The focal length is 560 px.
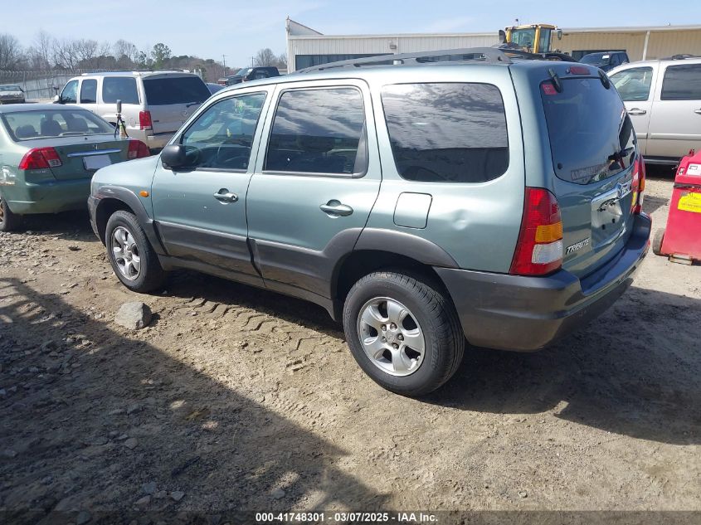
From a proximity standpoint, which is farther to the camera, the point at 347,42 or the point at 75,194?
the point at 347,42

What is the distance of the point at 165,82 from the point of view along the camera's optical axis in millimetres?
11164

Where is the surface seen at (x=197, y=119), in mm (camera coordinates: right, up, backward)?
(-1213, 1140, -4488)

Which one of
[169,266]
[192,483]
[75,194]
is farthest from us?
[75,194]

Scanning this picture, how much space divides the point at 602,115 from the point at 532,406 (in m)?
1.79

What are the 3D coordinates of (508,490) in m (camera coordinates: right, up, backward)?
(0.75, -1.09, -2.69)

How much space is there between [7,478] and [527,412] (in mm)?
2813

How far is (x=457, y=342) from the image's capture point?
3.21 m

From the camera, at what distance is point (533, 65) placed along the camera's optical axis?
3.02 meters

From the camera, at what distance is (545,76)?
299 centimetres

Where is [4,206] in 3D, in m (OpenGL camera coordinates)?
(-4.44, 0.72, -7.25)

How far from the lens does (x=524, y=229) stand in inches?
111

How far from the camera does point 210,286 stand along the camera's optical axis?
546 cm

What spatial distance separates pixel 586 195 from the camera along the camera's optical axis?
10.0 ft

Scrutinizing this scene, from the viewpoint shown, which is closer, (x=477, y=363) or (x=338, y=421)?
(x=338, y=421)

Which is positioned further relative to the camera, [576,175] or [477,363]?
[477,363]

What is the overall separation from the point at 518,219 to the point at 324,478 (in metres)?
1.61

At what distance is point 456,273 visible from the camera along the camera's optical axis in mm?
3043

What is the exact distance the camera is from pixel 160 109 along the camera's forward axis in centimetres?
1084

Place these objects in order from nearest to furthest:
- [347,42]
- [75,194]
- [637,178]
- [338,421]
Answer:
[338,421], [637,178], [75,194], [347,42]

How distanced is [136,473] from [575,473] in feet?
7.20

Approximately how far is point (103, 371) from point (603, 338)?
11.7 ft

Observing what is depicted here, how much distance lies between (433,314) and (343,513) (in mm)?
1144
